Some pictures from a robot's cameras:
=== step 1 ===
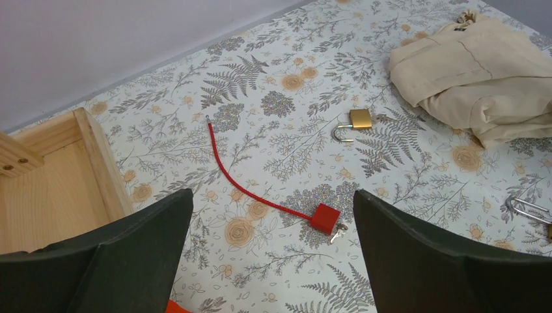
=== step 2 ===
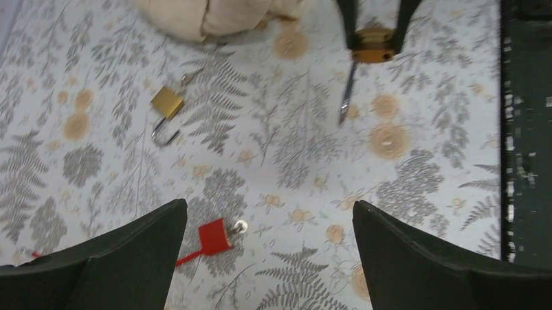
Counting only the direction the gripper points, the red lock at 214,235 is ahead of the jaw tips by 66 mm.
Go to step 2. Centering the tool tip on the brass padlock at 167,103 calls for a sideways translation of 134 mm left.
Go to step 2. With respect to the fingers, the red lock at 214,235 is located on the left.
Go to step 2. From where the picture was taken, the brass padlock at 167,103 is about 375 mm away.
